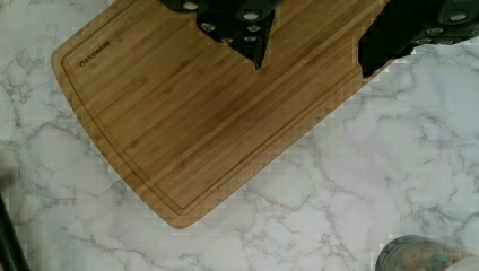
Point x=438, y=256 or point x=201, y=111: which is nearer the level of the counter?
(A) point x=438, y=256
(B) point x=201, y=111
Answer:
B
